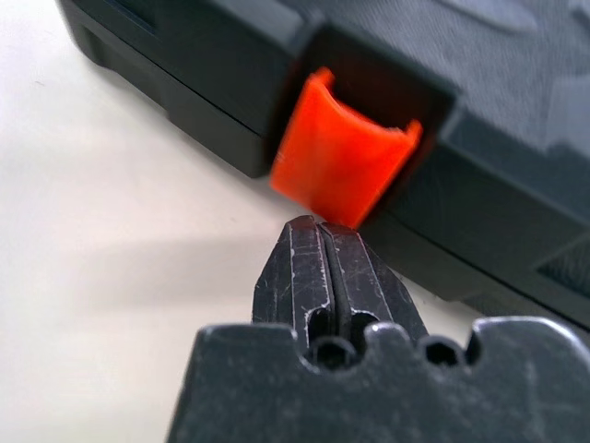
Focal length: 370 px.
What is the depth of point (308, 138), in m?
0.081
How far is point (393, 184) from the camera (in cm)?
8.7
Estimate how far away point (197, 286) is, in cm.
10.6
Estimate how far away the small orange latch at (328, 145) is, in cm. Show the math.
Real span: about 2.6 cm
Endpoints: (290, 123), (390, 181)
Span in pixels = sqrt((390 - 290)^2 + (181 - 123)^2) = 116 px
Distance = focal length * real span / span in pixels = 370 * 2.6 / 116 = 8.3 cm
